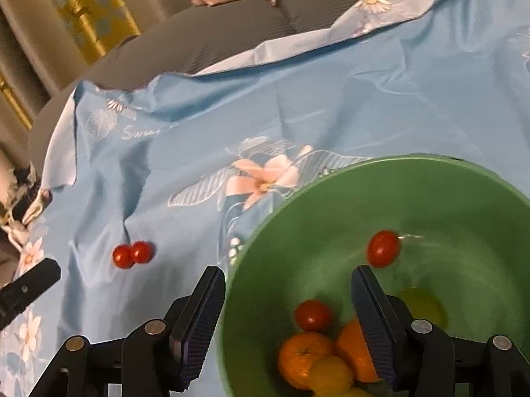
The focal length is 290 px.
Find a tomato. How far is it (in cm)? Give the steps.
Pixel: (313, 315)
Opposite edges: (293, 313), (333, 318)
Apparent span = sqrt((333 - 293)**2 + (318 - 313)**2) = 40 px
Physical span ~ 2.8 cm
Depth = focal length * physical span / apparent span = 290 * 2.8 / 40 = 20.3 cm
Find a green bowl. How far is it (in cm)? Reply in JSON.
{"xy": [408, 160], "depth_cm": 18.7}
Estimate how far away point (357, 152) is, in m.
0.315
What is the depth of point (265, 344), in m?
0.176
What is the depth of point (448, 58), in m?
0.401
